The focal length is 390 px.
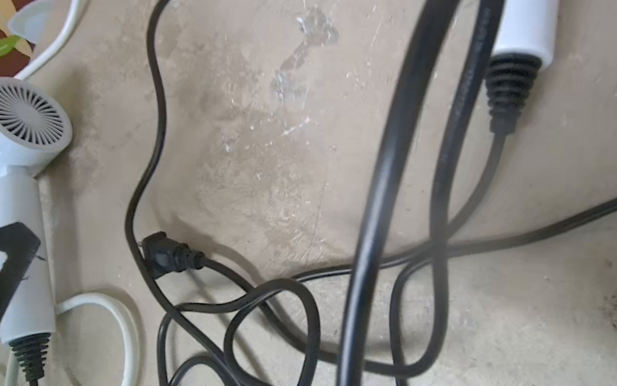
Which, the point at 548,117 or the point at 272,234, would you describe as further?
the point at 272,234

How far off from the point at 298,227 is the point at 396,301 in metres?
0.07

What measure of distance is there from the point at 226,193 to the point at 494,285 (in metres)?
0.17

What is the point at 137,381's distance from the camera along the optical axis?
0.27 m

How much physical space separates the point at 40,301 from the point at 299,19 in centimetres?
27.2

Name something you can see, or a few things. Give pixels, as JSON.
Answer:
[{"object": "black cord", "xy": [388, 159]}]

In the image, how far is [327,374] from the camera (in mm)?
203

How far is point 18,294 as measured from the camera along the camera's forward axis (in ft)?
1.00

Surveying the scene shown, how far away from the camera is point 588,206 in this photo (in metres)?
0.16

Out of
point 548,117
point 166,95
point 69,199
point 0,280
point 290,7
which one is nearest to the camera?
point 548,117

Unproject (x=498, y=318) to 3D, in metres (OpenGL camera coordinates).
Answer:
(0.085, -0.053, -0.166)

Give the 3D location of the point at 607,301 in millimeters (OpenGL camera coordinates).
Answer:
(122, -41, -147)

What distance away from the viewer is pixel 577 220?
0.16m

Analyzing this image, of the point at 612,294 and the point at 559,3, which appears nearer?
the point at 612,294

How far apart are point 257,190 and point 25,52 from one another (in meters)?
0.42

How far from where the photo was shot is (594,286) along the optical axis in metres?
0.15

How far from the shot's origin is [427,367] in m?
0.17

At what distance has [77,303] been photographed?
1.033 ft
